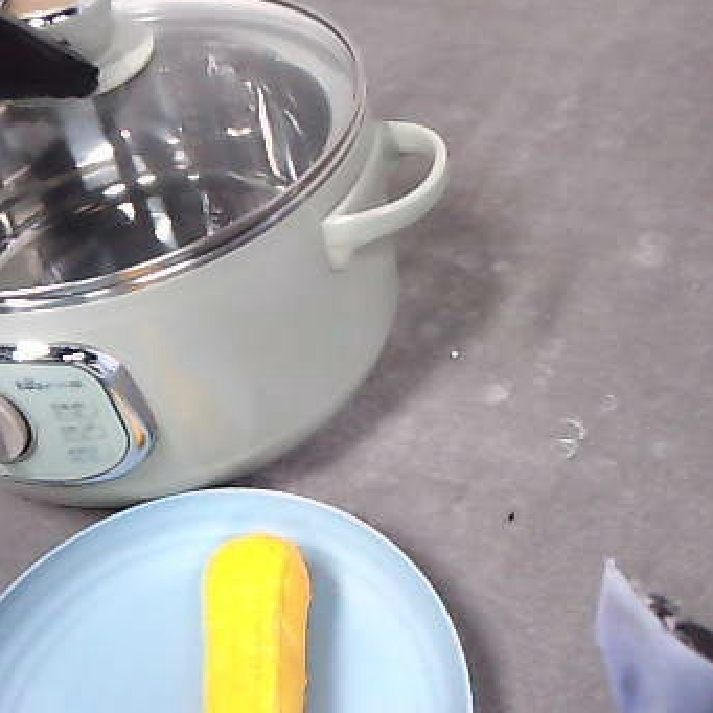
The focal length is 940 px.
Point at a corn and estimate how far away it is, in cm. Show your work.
Location: (254, 590)
Opposite edges: (203, 708), (302, 708)
Apparent span = 302 − 203 = 99 px
Actual span ≈ 3.4 cm
Depth = focal length × actual span ÷ apparent span = 940 × 3.4 ÷ 99 = 32.3 cm
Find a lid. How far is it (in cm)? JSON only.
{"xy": [49, 199], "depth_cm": 49.2}
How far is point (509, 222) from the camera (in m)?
0.526
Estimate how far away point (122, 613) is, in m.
0.389
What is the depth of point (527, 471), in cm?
40.9
